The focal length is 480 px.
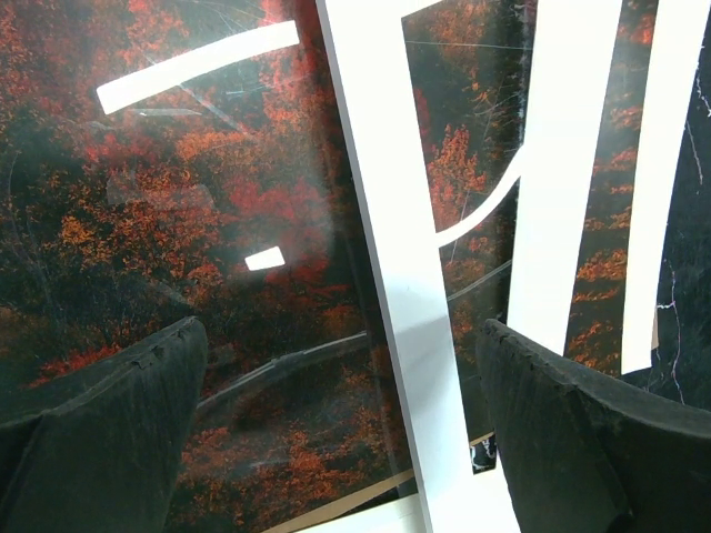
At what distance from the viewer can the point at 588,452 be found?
0.082 m

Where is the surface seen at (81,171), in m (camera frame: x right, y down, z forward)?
(-0.075, -0.026, 0.130)

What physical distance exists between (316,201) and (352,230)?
16 millimetres

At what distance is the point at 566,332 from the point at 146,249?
17.3cm

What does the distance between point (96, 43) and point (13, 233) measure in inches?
2.19

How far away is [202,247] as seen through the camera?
0.146m

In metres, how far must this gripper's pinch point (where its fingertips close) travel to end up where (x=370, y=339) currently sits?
0.029

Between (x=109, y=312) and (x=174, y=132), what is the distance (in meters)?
0.056

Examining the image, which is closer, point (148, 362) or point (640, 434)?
point (640, 434)

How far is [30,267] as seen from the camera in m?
0.130

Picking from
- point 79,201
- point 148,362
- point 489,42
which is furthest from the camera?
point 489,42

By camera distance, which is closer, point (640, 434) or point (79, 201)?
point (640, 434)

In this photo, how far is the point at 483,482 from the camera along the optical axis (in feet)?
0.692

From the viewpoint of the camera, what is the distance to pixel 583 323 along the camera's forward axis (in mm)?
214

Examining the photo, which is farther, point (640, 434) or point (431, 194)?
point (431, 194)

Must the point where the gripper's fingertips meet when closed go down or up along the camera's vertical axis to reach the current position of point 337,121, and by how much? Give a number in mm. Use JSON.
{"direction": "up", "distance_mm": 65}

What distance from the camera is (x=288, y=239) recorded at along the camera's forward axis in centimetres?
15.6

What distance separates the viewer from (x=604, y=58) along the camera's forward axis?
186 millimetres

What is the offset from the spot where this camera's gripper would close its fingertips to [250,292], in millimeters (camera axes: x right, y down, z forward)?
(-29, -11, 6)

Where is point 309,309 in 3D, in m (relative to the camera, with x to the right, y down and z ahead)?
(-0.016, 0.015, 0.163)

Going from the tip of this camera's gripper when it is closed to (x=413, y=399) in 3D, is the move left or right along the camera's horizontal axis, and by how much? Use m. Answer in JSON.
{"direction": "right", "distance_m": 0.027}

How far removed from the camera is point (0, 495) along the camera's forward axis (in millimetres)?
61

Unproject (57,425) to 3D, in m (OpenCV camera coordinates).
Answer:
(-0.046, 0.025, 0.073)

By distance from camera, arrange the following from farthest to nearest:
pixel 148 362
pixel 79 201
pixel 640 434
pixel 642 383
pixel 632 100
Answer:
1. pixel 642 383
2. pixel 632 100
3. pixel 79 201
4. pixel 148 362
5. pixel 640 434

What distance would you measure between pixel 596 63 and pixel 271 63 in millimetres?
126

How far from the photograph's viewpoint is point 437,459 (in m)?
0.195
